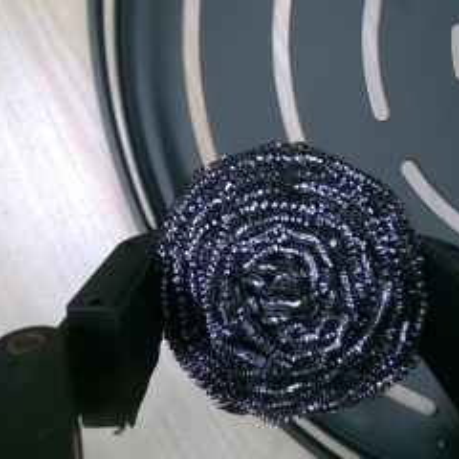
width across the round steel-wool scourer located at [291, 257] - 5.3 cm.
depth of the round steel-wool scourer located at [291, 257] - 8.0 cm.
